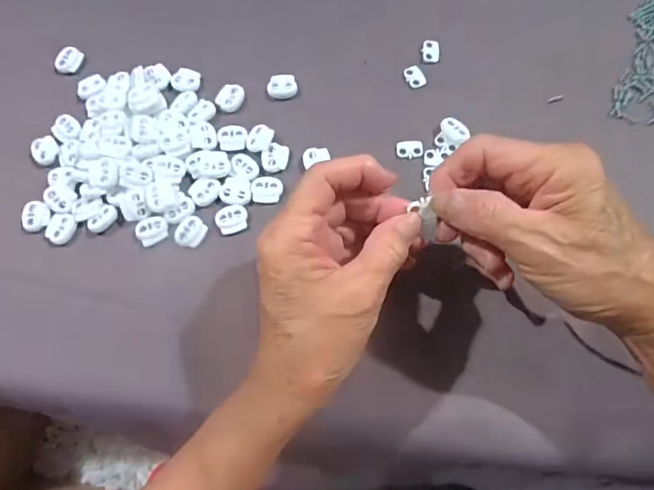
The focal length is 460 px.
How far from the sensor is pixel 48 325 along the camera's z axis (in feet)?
1.45

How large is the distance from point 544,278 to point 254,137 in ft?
0.71

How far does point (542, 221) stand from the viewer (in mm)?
209

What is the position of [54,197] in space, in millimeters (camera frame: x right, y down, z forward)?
(-193, -34, 325)

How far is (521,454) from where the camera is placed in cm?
27.9

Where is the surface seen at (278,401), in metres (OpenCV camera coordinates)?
(-0.023, 0.075, 0.220)

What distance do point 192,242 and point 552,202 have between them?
8.69 inches

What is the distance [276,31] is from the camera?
711 mm

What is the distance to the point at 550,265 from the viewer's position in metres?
0.21

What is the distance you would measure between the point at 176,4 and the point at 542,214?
2.024 feet

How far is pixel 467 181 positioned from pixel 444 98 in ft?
1.74

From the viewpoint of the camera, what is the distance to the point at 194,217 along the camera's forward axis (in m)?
0.32

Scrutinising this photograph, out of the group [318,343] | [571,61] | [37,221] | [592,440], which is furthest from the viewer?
[571,61]

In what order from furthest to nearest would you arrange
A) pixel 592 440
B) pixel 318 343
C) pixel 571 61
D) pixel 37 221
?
pixel 571 61 > pixel 37 221 > pixel 592 440 > pixel 318 343

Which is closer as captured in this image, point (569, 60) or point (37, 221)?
point (37, 221)

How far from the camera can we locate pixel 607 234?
0.20 m

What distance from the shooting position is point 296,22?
713mm

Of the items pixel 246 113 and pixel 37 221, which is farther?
pixel 246 113

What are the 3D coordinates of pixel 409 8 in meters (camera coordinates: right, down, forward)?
(0.124, -0.358, 0.691)

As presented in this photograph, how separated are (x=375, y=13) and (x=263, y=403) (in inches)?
26.01

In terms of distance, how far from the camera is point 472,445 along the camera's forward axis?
280 millimetres

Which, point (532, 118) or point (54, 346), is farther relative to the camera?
point (532, 118)

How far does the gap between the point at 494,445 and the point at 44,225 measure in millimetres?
334
